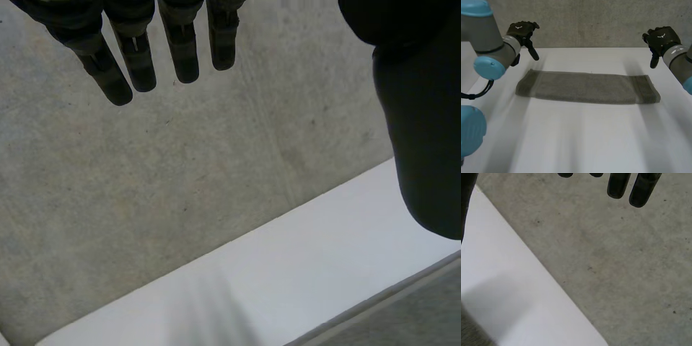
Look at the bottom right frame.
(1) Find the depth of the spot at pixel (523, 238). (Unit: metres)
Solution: Around 0.611 m.
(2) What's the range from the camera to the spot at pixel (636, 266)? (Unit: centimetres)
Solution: Around 57.0 cm.
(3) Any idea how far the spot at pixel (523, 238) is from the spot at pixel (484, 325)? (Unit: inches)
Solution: Around 13.0 in.
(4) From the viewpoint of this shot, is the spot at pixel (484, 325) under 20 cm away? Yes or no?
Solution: No.
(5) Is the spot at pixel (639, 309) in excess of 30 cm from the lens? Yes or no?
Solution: Yes.
